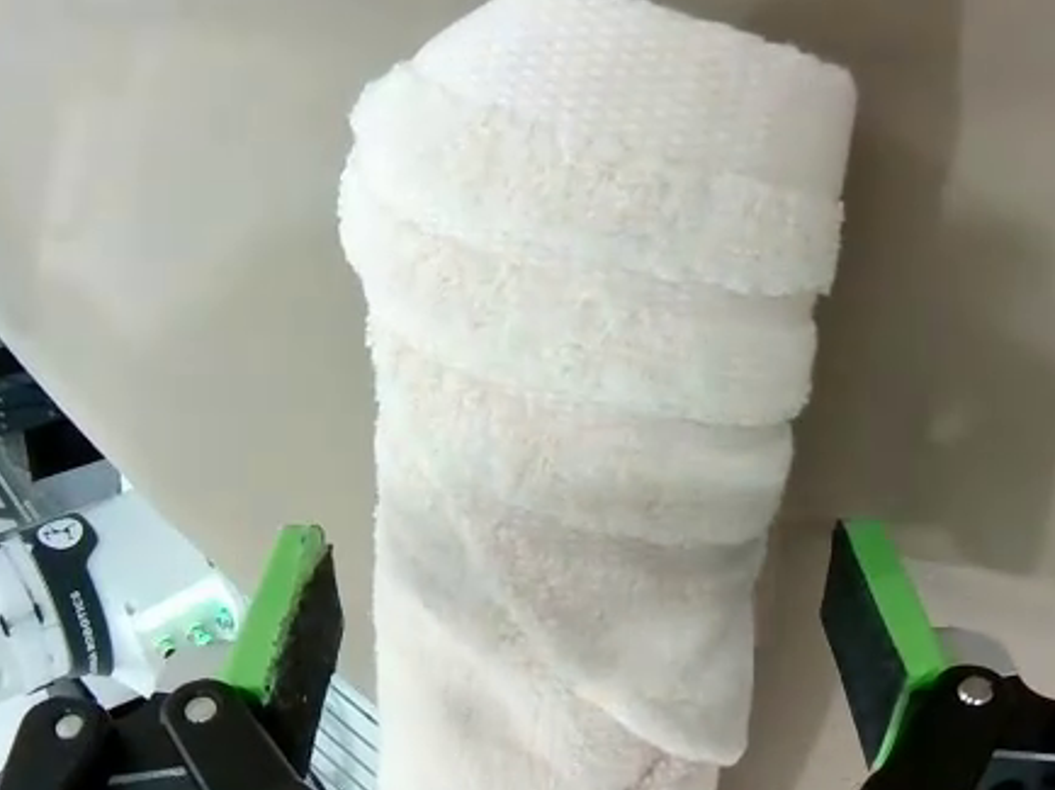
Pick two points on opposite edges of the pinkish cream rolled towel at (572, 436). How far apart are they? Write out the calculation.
Real size ~ 6.4 cm
Endpoints: (377, 415), (790, 461)
Size in the image = sqrt((790 - 377)**2 + (461 - 415)**2) = 416 px
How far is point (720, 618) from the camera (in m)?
0.133
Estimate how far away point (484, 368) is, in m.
0.120
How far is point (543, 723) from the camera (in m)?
0.132
